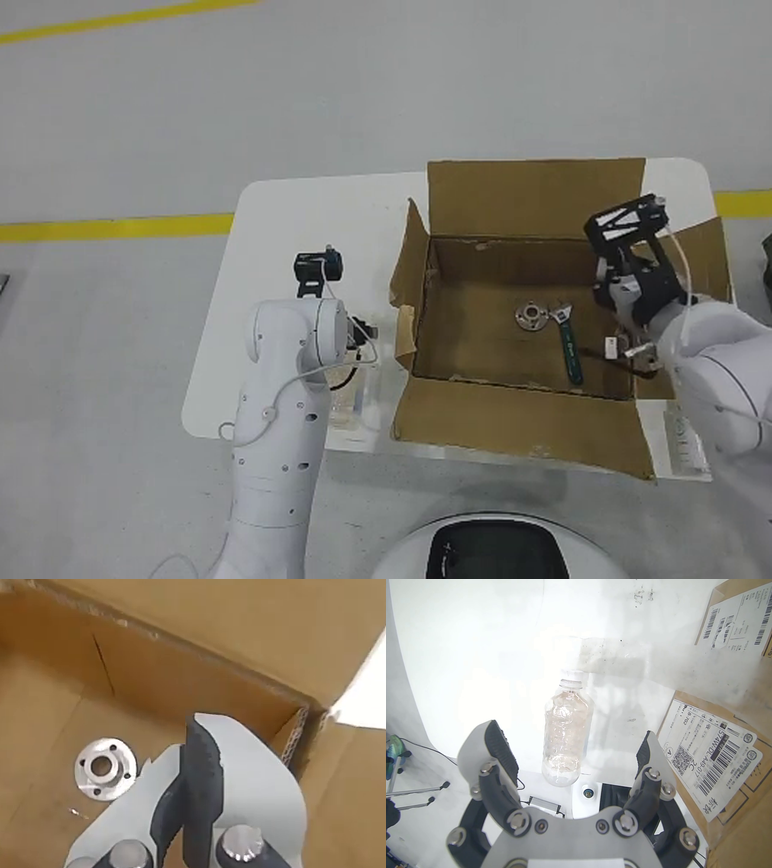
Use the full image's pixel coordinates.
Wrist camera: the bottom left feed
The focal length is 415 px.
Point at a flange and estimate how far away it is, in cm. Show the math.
Pixel: (102, 767)
Endpoints: (79, 790), (129, 749)
Size in pixels = √((129 − 79)² + (790 − 749)²) = 65 px
Actual size ≈ 5.7 cm
Depth = focal length × actual size ÷ size in pixels = 415 × 5.7 ÷ 65 = 36.4 cm
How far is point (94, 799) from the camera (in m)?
0.37
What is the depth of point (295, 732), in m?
0.23
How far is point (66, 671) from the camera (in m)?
0.39
